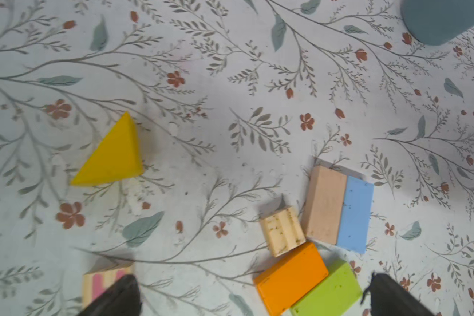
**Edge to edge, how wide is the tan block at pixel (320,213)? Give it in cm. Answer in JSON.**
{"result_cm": 3.3}

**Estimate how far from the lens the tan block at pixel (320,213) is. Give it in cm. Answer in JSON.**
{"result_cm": 21.4}

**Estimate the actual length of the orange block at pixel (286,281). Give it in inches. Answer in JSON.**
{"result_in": 2.2}

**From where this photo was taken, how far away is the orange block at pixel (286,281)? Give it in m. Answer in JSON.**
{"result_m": 0.195}

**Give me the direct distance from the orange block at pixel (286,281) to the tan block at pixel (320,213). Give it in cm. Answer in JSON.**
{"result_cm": 5.9}

